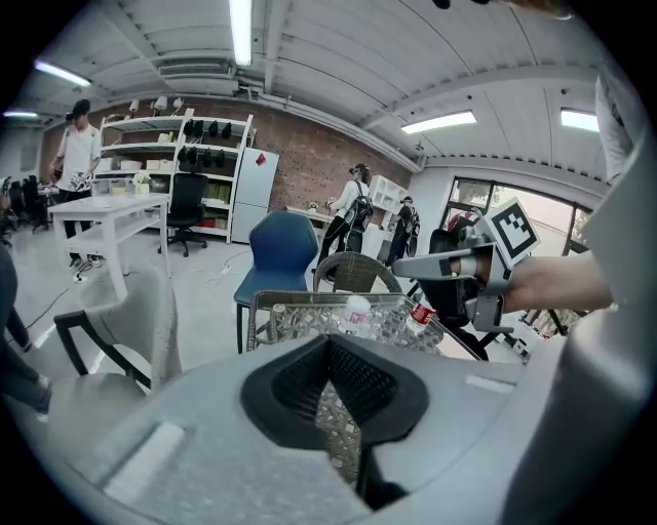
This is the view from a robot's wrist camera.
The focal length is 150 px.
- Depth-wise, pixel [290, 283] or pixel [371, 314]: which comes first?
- pixel [371, 314]
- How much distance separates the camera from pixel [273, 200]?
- roughly 2.88 m
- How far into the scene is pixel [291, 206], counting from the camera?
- roughly 3.05 m
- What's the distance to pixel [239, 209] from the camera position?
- roughly 2.19 m
